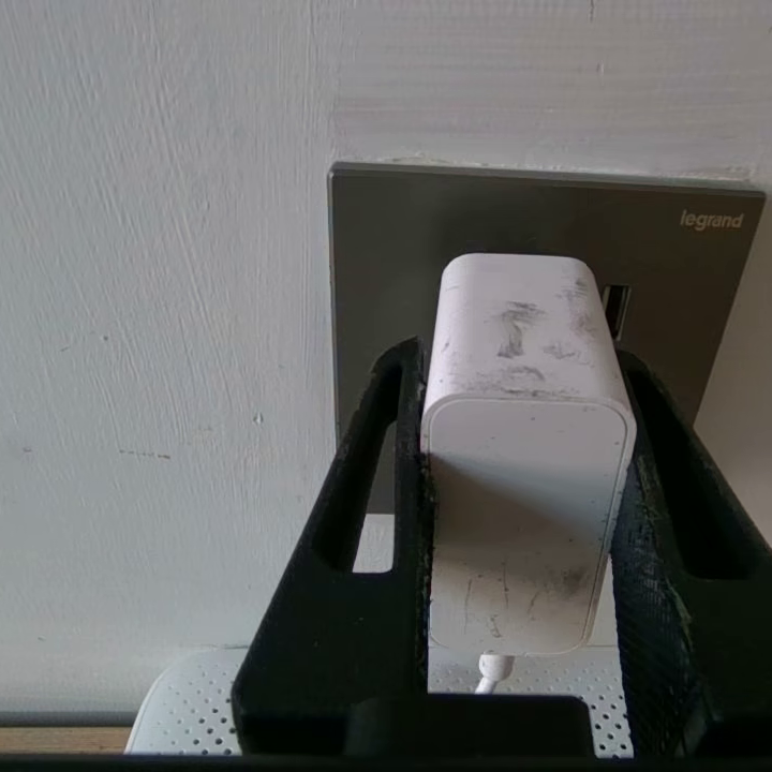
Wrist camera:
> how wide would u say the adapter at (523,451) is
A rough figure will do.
about 3 centimeters
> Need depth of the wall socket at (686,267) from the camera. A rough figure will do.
about 15 centimeters
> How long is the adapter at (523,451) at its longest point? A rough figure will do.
about 7 centimeters
